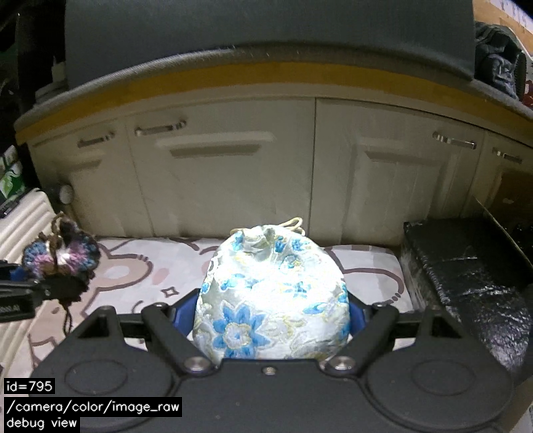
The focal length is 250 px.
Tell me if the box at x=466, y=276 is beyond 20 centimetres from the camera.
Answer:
Yes.
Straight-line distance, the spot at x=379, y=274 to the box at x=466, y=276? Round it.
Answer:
17 centimetres.
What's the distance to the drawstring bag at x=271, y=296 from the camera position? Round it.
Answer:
10 centimetres.
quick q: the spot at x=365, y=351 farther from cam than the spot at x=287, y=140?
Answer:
No.
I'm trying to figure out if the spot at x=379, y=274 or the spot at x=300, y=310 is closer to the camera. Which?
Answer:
The spot at x=300, y=310.
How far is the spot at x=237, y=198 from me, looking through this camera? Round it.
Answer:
45 centimetres.
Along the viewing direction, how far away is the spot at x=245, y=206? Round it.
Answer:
46 centimetres.
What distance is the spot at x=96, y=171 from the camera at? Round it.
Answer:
43 centimetres.
